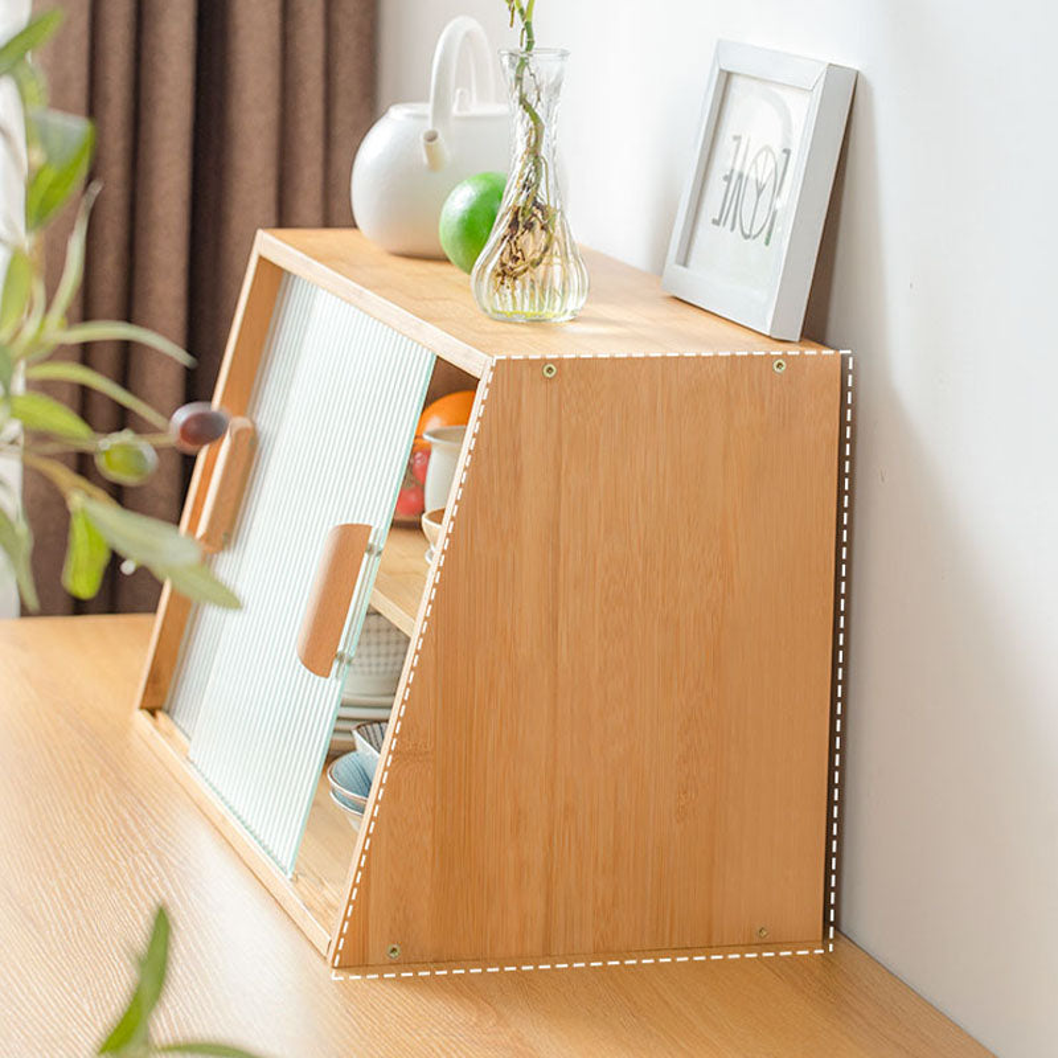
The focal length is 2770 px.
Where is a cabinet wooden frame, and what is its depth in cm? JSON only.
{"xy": [589, 634], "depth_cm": 174.9}
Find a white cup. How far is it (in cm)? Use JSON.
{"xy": [442, 463], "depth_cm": 196.4}
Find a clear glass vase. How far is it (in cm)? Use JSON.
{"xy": [532, 206], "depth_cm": 184.0}
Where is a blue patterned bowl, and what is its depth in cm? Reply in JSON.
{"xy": [351, 780], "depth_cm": 198.5}
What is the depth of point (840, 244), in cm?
179.2
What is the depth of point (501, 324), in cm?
182.9
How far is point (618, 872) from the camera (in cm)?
177.9
